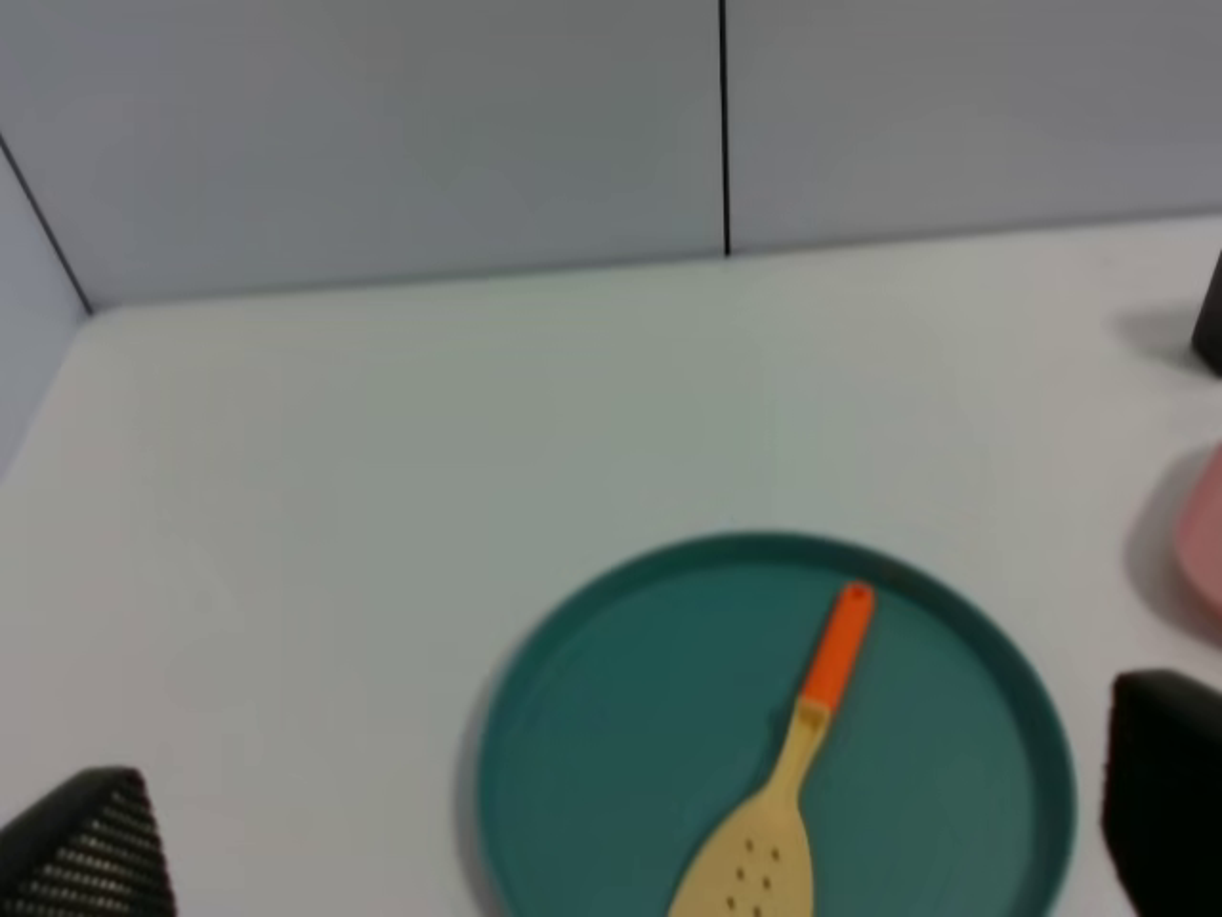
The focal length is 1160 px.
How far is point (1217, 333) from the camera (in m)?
0.648
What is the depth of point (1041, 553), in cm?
56.1
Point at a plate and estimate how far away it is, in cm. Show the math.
Location: (571, 728)
Edge pixels: (484, 725), (1060, 725)
Apparent size = 1060 − 484 = 576 px
Actual size ≈ 23.0 cm
Distance = focal length × actual size ÷ apparent size = 1160 × 23.0 ÷ 576 = 46.3 cm
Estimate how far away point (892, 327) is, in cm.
70.9
